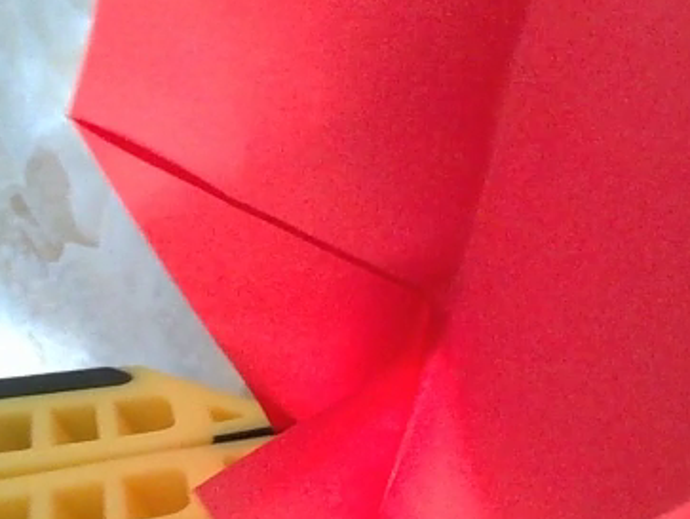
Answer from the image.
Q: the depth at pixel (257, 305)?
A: 114 millimeters
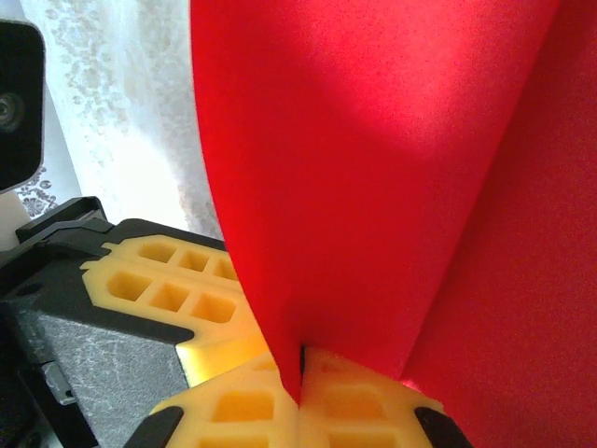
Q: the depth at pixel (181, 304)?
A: 102 millimeters
